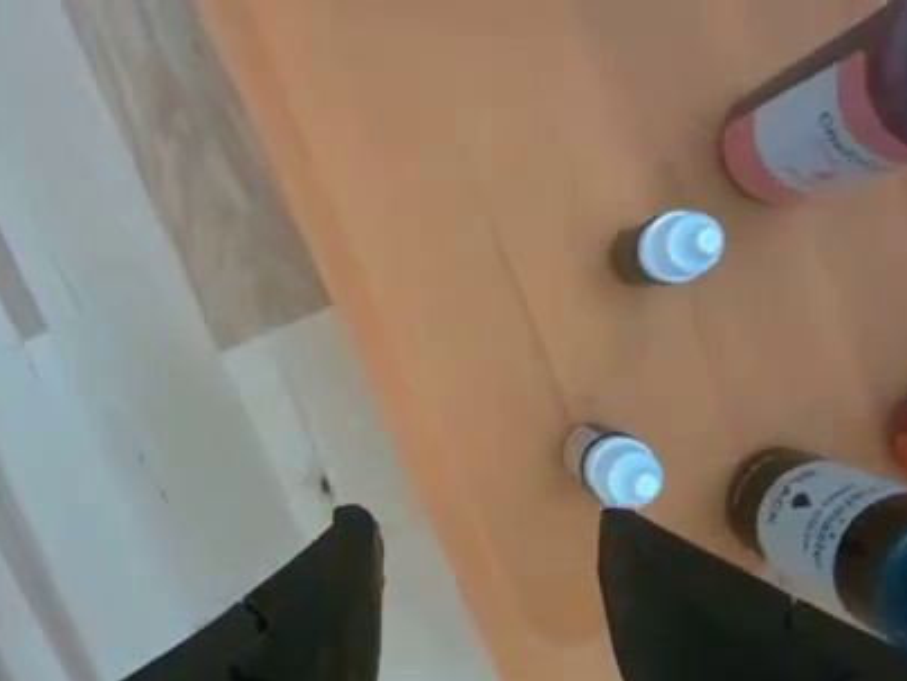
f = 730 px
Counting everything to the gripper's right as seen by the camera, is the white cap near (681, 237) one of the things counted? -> Yes
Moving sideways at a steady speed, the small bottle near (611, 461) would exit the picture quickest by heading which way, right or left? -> Right
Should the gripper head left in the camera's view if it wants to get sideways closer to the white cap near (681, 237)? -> No
